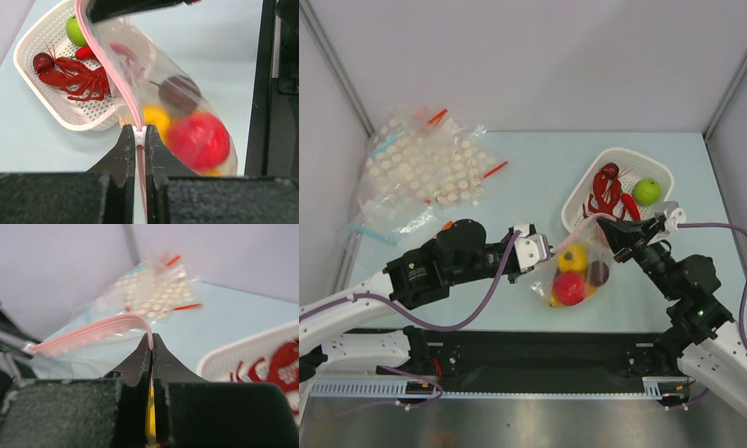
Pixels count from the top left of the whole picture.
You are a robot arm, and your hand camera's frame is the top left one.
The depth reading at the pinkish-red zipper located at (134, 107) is 13.9 centimeters.
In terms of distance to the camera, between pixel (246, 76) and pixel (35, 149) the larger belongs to pixel (35, 149).
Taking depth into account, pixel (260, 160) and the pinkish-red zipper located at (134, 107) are 33.4 centimeters apart.
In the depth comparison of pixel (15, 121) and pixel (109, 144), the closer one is pixel (109, 144).
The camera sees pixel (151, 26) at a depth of 57.6 centimeters.
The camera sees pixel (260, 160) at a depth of 40.1 centimeters.
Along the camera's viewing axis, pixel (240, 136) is 42.3 centimeters out.
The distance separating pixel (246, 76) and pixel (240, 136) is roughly 11.8 centimeters.
